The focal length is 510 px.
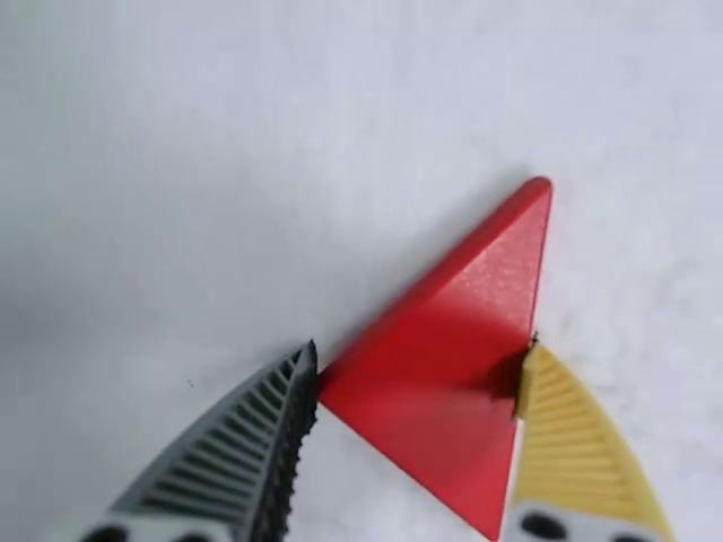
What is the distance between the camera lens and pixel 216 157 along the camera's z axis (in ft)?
0.339

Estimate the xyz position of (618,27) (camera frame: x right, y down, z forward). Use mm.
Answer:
(46, -44, 92)

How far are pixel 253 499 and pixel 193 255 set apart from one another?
53 mm

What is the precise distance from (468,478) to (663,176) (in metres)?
0.078

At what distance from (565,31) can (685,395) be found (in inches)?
3.34

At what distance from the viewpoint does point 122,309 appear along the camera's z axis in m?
0.116

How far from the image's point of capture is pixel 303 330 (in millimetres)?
116

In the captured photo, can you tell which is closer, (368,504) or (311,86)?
(311,86)

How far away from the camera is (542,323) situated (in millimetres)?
112

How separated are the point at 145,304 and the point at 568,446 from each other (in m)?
0.092

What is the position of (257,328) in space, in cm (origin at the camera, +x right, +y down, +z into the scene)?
(-2.4, 1.3, 11.6)

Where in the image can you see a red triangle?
(452,385)

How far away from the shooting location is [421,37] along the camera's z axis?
0.094 metres

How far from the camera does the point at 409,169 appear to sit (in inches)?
4.04

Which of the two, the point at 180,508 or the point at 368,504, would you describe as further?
the point at 368,504

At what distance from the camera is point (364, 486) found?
0.129 metres

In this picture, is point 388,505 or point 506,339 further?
point 388,505

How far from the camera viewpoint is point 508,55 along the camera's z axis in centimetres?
9.5
